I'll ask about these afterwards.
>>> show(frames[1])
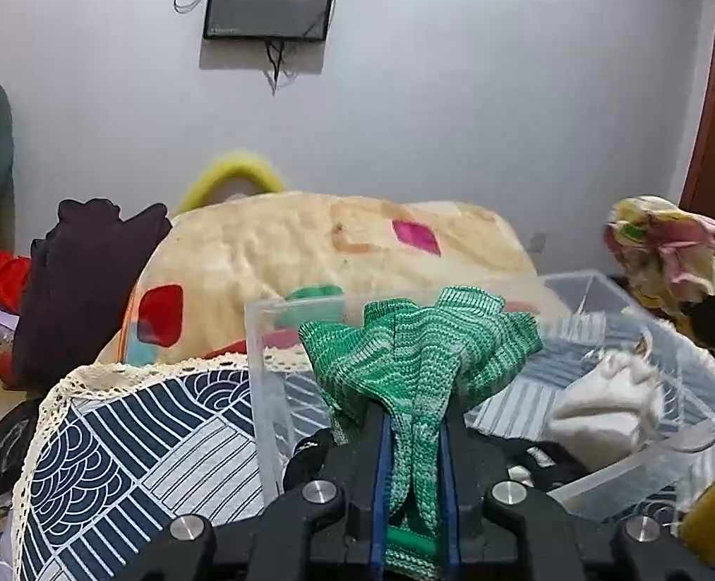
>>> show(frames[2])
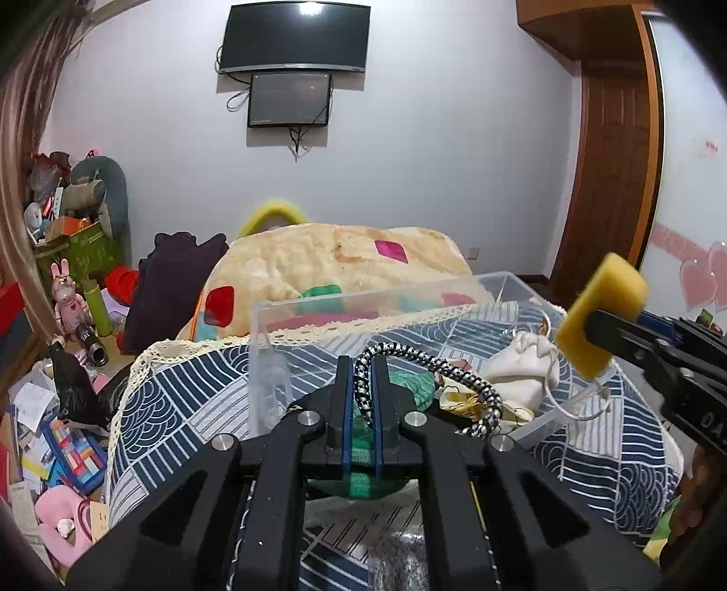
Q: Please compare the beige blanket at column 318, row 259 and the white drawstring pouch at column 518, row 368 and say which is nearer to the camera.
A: the white drawstring pouch
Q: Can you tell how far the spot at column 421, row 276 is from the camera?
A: ~2.2ft
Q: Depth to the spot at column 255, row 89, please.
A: ~3.2ft
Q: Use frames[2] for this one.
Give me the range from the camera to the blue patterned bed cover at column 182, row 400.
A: ~0.7ft
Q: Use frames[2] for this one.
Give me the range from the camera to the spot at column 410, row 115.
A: ~4.2ft
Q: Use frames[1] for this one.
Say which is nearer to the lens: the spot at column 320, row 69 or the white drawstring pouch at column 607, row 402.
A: the white drawstring pouch at column 607, row 402
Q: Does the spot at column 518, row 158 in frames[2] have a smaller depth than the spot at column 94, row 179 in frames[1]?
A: no
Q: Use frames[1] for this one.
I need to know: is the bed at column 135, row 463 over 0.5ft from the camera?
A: yes
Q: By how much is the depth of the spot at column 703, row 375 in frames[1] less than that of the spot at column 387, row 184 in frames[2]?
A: 4.1ft
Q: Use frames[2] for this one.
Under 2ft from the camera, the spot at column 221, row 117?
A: no
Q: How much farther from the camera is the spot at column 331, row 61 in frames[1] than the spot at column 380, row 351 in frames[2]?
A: 3.9ft
